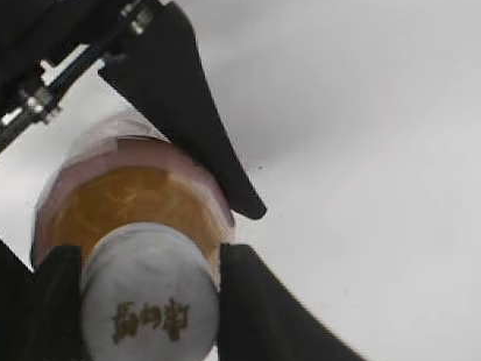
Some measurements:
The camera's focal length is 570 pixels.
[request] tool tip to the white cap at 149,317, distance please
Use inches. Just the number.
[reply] 0.3
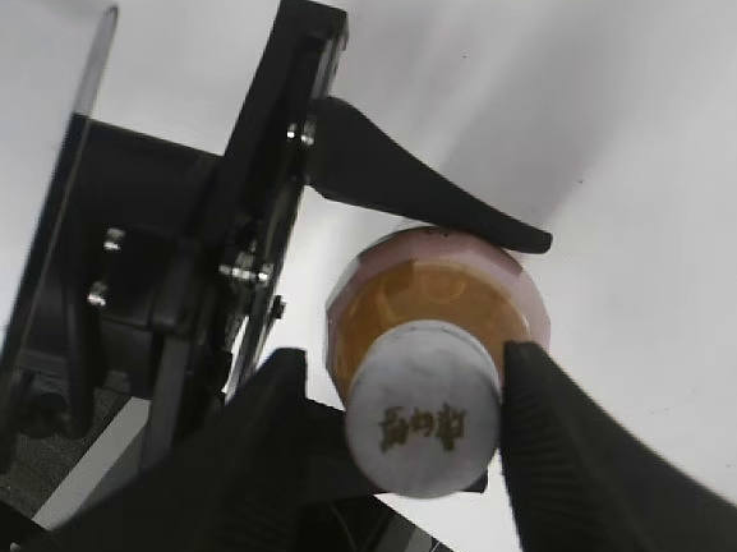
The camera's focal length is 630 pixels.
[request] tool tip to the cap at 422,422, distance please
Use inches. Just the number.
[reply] 0.3
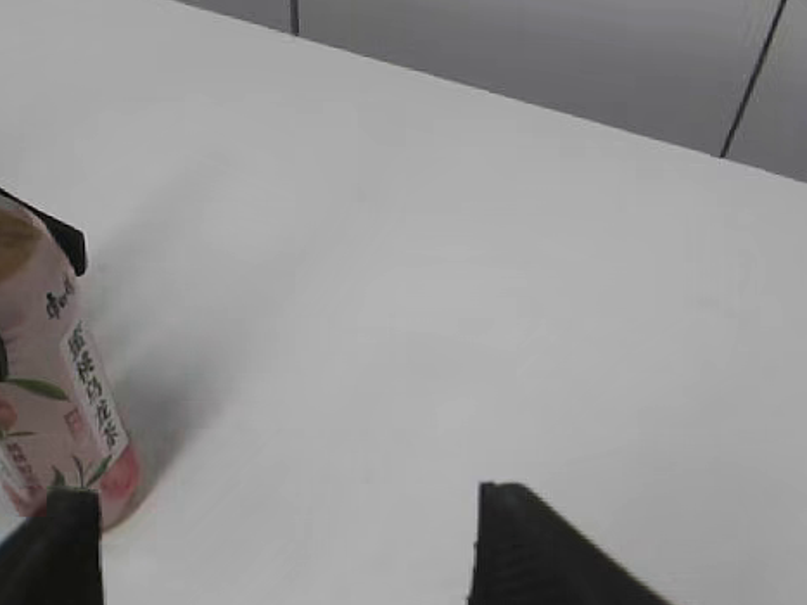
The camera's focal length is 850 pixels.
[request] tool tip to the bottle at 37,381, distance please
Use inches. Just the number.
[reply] 9.6
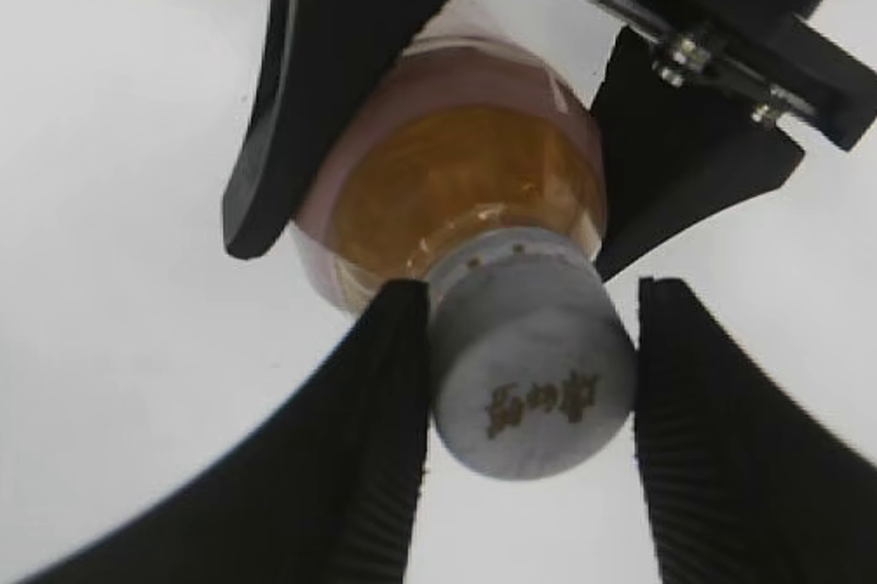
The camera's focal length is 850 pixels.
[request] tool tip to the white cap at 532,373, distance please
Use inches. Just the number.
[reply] 0.3
